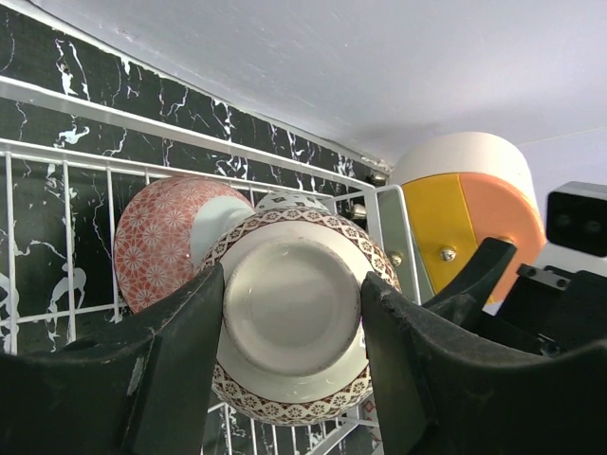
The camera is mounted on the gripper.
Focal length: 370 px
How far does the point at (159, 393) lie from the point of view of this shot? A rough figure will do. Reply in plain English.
From the look of it, the point at (159, 393) is 8 cm from the camera.
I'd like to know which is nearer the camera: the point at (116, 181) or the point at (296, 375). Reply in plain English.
Between the point at (116, 181) and the point at (296, 375), the one that comes first in depth is the point at (296, 375).
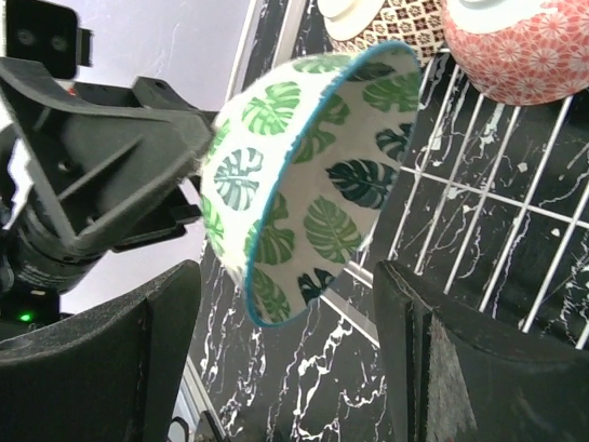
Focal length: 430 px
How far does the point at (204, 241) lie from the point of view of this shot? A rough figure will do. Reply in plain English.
From the look of it, the point at (204, 241) is 75 cm from the camera.
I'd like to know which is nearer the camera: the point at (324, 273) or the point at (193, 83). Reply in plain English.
Between the point at (324, 273) and the point at (193, 83), the one that comes first in depth is the point at (324, 273).
